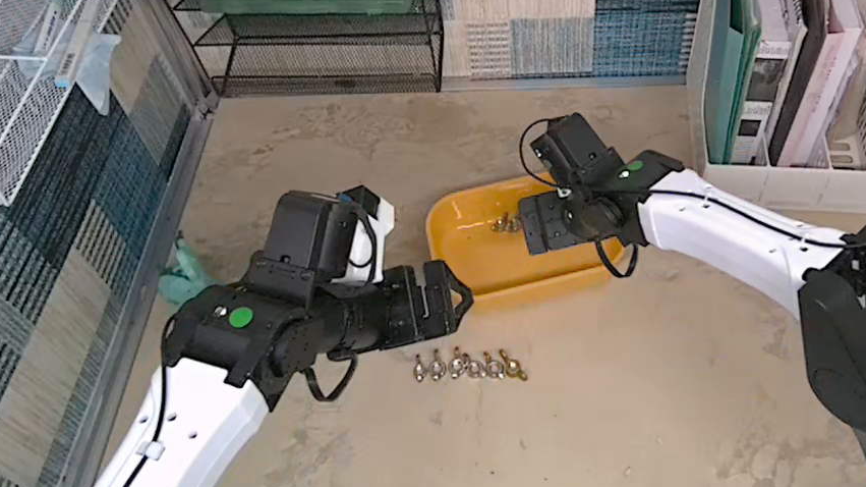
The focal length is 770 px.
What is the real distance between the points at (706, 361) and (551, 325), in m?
0.194
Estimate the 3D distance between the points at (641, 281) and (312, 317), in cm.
53.7
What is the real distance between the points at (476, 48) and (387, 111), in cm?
17.1
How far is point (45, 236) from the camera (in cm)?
88.2
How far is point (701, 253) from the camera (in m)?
0.649
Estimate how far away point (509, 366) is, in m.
0.930
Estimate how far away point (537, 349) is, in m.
0.945
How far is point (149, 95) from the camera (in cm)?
113.4
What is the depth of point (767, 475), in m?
0.852
